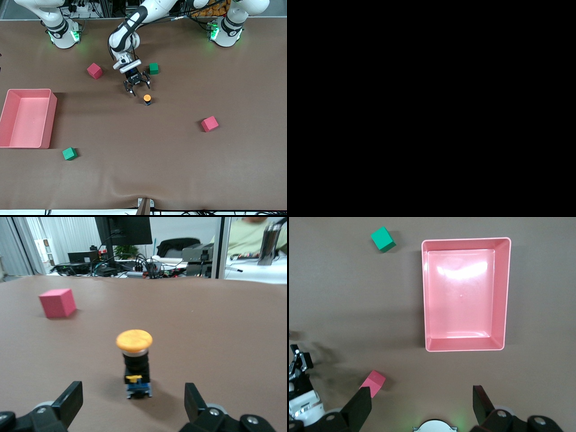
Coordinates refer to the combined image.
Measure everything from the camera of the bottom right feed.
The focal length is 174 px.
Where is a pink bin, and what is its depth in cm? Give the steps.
Pixel: (502, 297)
Endpoints: (465, 239), (468, 350)
Apparent size = √((468 - 465)² + (350 - 239)²) = 111 px
Real size ≈ 32.4 cm
Depth = focal length · real size / apparent size = 174 · 32.4 / 111 = 50.8 cm
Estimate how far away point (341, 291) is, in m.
0.594
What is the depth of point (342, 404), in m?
0.704
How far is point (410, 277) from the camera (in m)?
0.580
